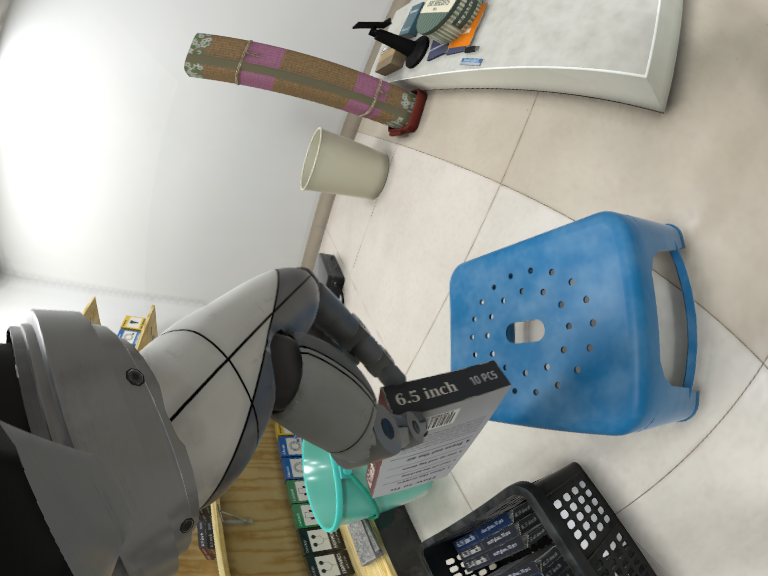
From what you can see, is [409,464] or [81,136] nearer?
[409,464]

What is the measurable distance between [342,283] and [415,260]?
1.862ft

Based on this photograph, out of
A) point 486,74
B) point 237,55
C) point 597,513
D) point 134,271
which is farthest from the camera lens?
point 134,271

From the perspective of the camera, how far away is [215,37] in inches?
23.21

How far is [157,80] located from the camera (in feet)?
3.203

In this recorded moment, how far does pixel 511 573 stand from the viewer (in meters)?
0.314

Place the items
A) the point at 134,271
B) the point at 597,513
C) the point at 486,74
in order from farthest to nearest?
1. the point at 134,271
2. the point at 486,74
3. the point at 597,513

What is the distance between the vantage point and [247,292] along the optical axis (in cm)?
9.1

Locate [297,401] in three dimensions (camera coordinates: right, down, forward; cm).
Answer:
(-2.5, 3.2, 8.0)

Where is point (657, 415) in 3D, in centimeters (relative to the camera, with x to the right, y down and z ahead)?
(24.3, 11.3, 17.5)

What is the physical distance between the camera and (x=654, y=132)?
0.972ft

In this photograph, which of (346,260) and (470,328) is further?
(346,260)

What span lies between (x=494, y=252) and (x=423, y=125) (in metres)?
0.774

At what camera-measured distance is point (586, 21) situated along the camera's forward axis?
288 mm

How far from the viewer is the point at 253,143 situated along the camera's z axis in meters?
1.377

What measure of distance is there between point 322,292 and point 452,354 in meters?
0.273

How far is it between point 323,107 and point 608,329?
1638 millimetres

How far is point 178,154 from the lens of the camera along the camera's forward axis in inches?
48.90

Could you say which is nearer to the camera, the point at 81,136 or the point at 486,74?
the point at 486,74

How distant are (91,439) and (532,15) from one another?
2.507 feet

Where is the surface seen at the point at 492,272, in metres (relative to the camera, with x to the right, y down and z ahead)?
(0.124, -0.018, 0.333)

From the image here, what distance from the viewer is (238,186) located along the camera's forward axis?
1472 mm

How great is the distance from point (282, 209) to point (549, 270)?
1.621m
